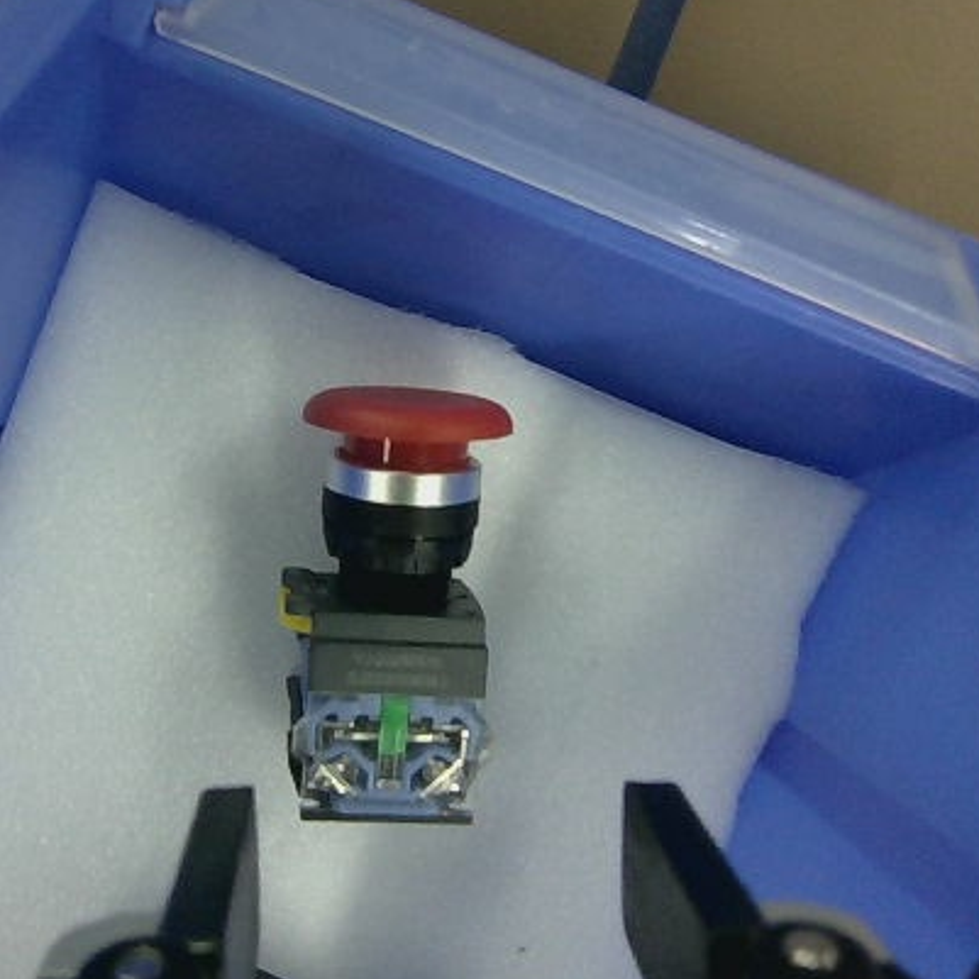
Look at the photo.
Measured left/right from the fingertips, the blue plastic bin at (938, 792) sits 89 mm to the right.
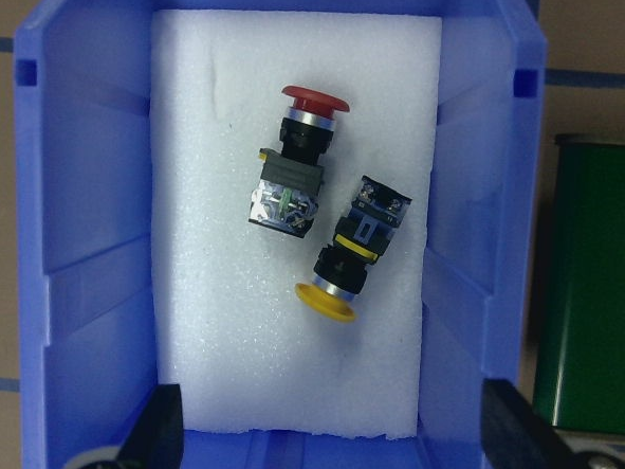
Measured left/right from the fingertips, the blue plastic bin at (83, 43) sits 107 mm to the left.
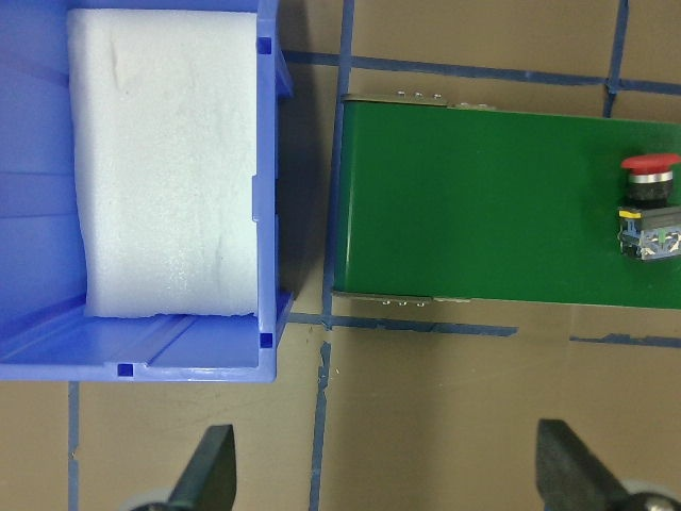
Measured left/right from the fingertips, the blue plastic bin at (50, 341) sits 239 mm to the left.
